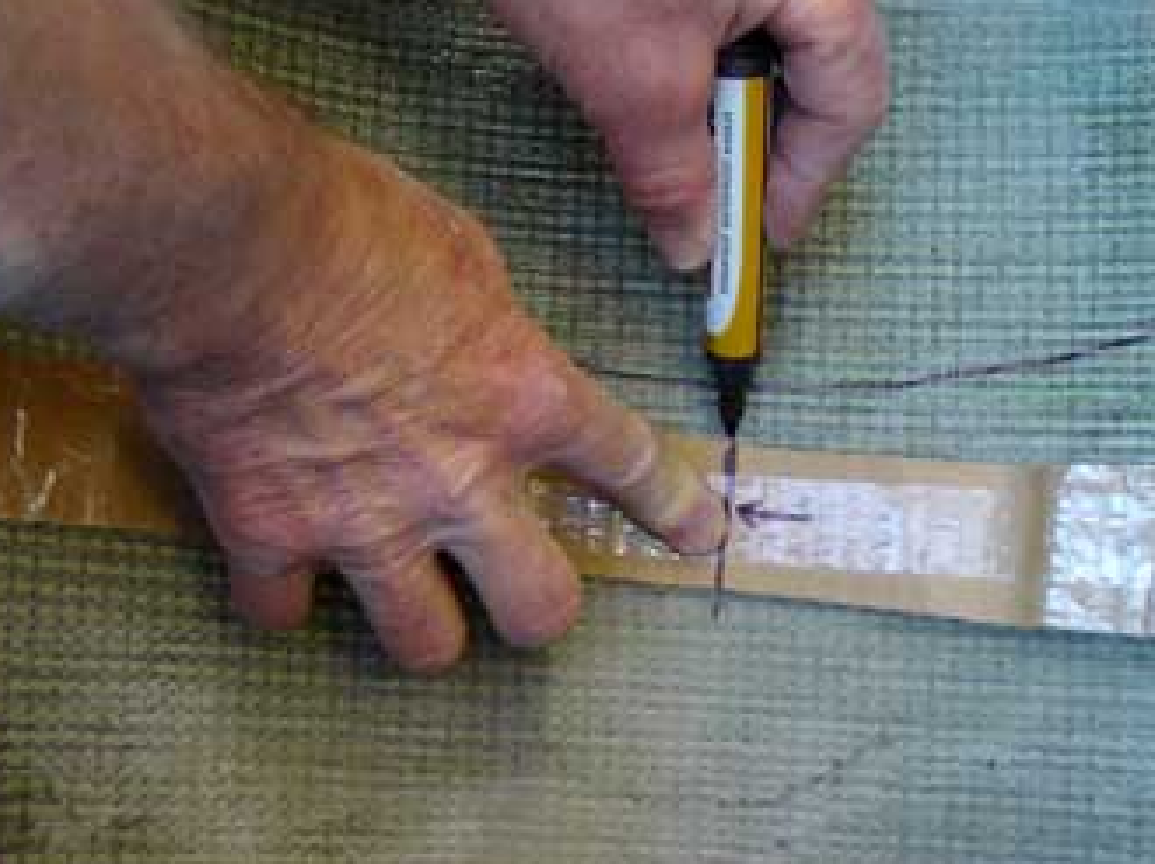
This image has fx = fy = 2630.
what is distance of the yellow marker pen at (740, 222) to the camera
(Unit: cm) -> 77.9 cm.
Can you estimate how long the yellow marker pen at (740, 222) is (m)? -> 0.118 m.
